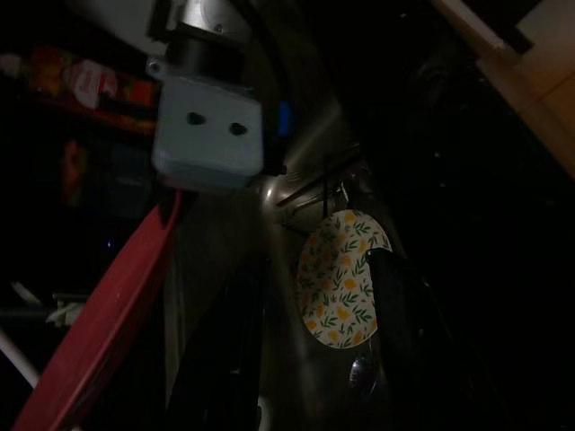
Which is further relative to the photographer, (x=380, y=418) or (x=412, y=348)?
(x=380, y=418)

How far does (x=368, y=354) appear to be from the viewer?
0.458 m

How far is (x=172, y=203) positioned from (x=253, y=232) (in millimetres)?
454

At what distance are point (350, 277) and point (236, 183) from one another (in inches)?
13.86

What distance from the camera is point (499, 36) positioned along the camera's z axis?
904 mm

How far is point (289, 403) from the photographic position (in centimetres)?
50.1

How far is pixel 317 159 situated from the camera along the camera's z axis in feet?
2.027

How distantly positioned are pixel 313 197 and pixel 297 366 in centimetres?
26.7

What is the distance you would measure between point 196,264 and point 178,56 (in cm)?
39.3

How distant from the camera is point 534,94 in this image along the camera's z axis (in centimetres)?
86.6

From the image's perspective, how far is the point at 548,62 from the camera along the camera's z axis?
0.857 m

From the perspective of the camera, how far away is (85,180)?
575 millimetres

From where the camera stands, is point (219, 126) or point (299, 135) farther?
point (299, 135)

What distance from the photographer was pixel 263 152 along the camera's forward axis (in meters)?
0.173

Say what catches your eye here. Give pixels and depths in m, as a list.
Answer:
- flowered plate [340,279]: 0.500 m

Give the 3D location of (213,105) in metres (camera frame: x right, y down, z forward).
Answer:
(-0.037, -0.050, 0.177)

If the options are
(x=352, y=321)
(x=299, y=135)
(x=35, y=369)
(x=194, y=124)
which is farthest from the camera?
(x=299, y=135)

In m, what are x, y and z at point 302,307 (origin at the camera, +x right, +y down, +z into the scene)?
(0.020, 0.152, 0.547)
